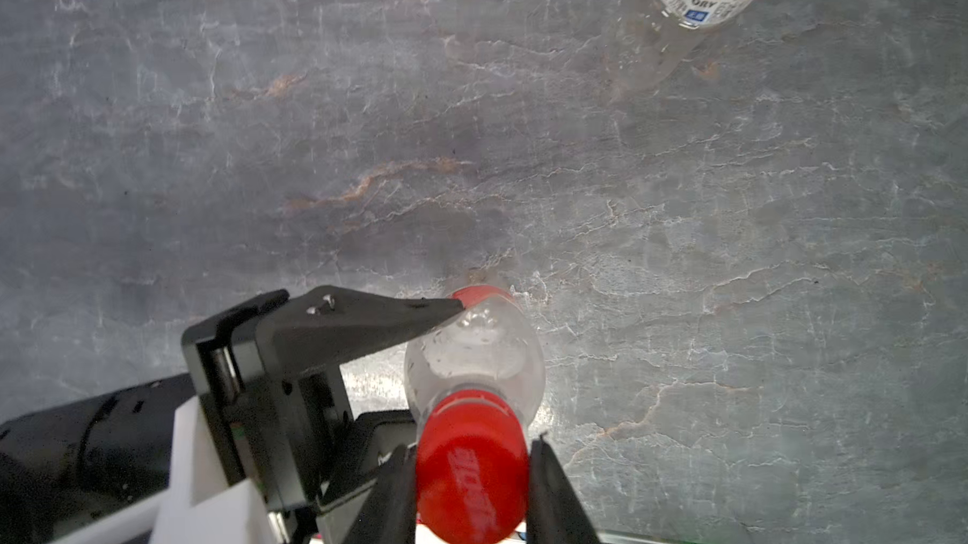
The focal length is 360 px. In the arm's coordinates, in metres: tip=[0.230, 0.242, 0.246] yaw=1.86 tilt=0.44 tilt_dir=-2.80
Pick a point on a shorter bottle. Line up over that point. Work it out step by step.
Shorter bottle: pixel (468, 418)
Spot straight below the gripper: (468, 469)
Gap right in the picture ≈ 0.000 m
Gap up in the picture ≈ 0.015 m
Picture right, in the arm's axes = (cos(yaw), sin(yaw)) = (cos(1.86), sin(1.86)) = (-0.285, 0.958)
Picture up, in the arm's axes = (-sin(yaw), cos(yaw)) = (-0.958, -0.285)
Move = gap right · picture right + gap up · picture up = 0.000 · (-0.285, 0.958) + 0.015 · (-0.958, -0.285) = (-0.014, -0.004) m
Target = tip + move = (0.230, 0.242) + (-0.014, -0.004) = (0.216, 0.238) m
Length of the move = √((-0.014)² + (-0.004)²) = 0.015 m
Lined up before the move (within 0.02 m)? 0.015 < 0.02, so yes
